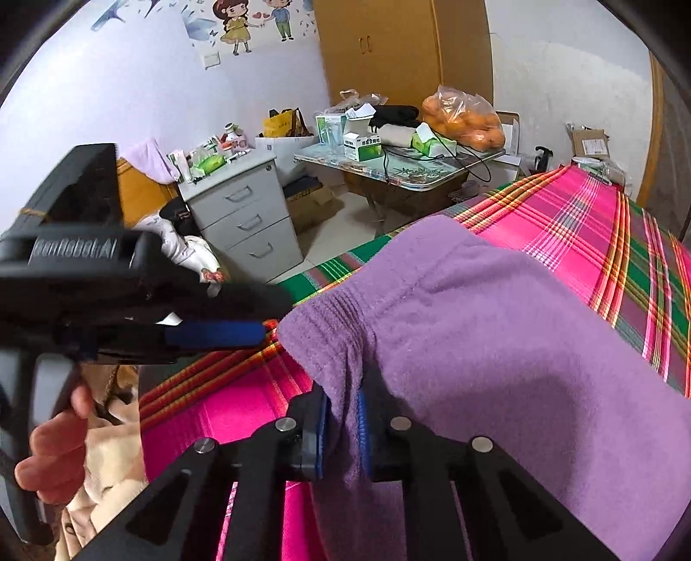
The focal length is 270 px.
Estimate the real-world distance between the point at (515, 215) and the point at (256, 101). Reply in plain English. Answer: Measured in 3D, the distance from the point at (515, 215) to the point at (256, 101) is 1466 millimetres.
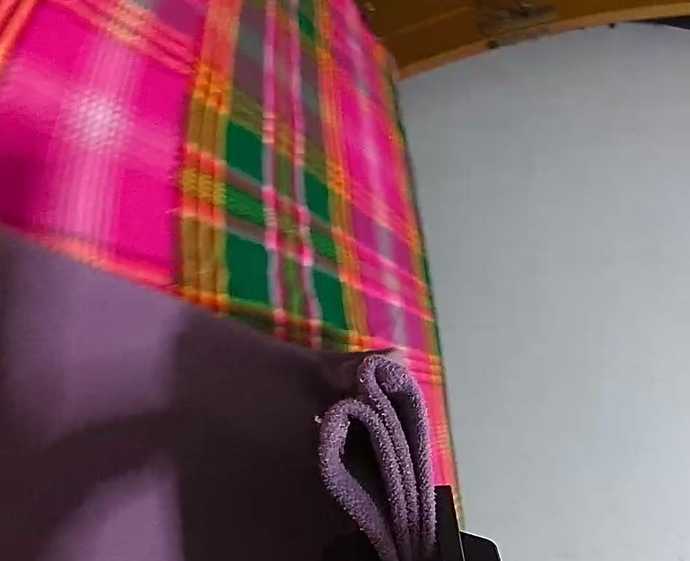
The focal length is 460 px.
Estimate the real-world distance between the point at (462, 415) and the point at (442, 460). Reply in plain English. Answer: Measured in 3D, the distance from the point at (462, 415) to the point at (442, 460) is 698 millimetres.
